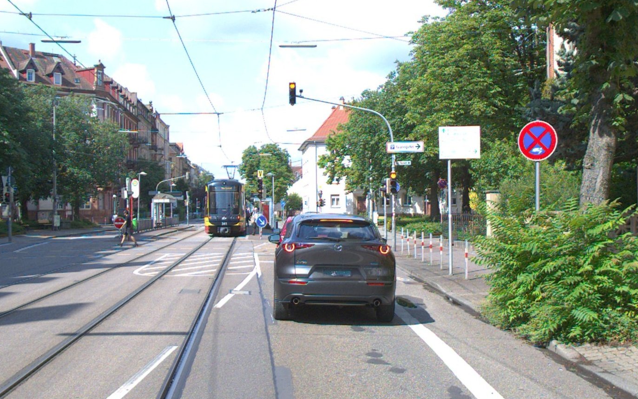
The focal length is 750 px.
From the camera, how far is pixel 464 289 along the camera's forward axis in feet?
52.5

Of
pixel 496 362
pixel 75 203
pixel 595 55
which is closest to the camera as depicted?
pixel 496 362

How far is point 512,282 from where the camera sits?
35.4ft

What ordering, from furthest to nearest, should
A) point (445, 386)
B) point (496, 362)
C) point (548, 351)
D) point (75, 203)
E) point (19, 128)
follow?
1. point (75, 203)
2. point (19, 128)
3. point (548, 351)
4. point (496, 362)
5. point (445, 386)

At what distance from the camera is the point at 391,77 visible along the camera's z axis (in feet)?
163

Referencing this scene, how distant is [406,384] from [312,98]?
24.1 metres

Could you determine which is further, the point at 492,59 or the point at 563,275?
the point at 492,59

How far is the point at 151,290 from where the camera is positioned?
48.4ft

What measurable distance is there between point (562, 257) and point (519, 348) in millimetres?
1575

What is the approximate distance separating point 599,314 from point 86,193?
7342 centimetres

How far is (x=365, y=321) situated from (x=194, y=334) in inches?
100

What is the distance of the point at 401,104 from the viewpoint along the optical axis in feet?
157

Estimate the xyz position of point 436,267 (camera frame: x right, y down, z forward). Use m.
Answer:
(3.24, 1.77, 20.67)

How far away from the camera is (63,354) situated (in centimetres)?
806

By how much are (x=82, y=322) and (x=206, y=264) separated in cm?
1132

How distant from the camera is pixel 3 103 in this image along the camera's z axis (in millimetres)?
49274

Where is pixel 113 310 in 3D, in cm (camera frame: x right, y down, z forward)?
(-325, 167, 1177)

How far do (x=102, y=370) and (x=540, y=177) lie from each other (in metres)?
17.4

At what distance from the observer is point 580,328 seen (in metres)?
9.06

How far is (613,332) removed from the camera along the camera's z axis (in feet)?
29.8

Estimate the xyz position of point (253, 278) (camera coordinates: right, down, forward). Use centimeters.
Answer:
(-154, 178, 1775)

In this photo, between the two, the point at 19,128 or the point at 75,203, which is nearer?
the point at 19,128

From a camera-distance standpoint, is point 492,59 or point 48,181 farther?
point 48,181
